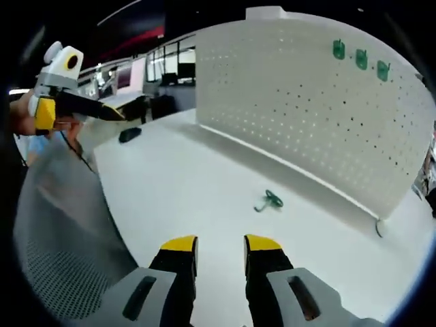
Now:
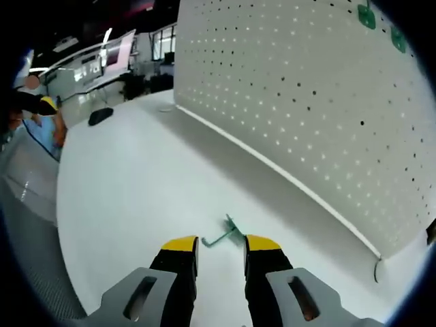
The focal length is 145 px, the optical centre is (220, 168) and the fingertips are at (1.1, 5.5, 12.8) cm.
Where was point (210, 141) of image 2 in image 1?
[235, 149]
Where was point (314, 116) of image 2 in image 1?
[309, 125]
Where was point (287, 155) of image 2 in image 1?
[294, 154]
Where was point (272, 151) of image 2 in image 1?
[283, 152]
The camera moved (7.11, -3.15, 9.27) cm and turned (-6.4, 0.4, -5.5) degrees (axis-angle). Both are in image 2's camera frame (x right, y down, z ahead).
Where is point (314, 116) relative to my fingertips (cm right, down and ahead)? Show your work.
Match in image 1: (309, 125)
Lens distortion: too large to triangulate
Estimated depth: about 16.0 cm
Right of the camera: about 12.9 cm
Down from the camera: about -7.2 cm
Offset = (right, down, depth) - fingertips = (12.9, -7.2, 16.0) - (1.1, 5.5, 12.8) = (11.8, -12.7, 3.2) cm
Between the fingers? no
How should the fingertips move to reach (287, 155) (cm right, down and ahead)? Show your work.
Match in image 1: (294, 154)
Lens distortion: too large to triangulate
Estimated depth: about 22.2 cm
Right of the camera: about 11.2 cm
Down from the camera: about -2.2 cm
Offset = (right, down, depth) - fingertips = (11.2, -2.2, 22.2) - (1.1, 5.5, 12.8) = (10.1, -7.7, 9.4) cm
Between the fingers? no
